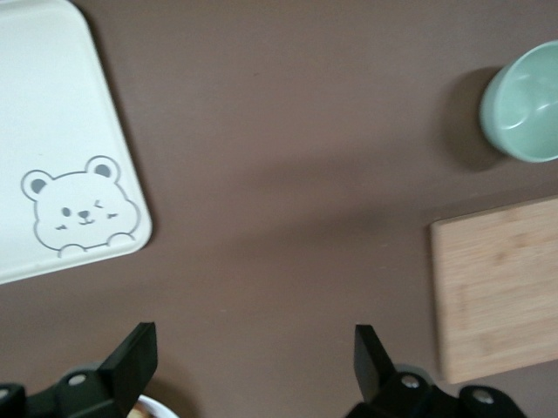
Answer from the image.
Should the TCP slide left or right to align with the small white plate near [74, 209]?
Left
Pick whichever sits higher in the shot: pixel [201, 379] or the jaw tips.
The jaw tips
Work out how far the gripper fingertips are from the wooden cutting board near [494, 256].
38.7 cm
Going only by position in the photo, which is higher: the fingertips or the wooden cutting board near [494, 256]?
The wooden cutting board near [494, 256]
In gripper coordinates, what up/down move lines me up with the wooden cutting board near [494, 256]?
Down by 3.0 cm
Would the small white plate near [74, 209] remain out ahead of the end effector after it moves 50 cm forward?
Nope
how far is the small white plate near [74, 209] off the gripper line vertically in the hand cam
Up by 3.7 cm
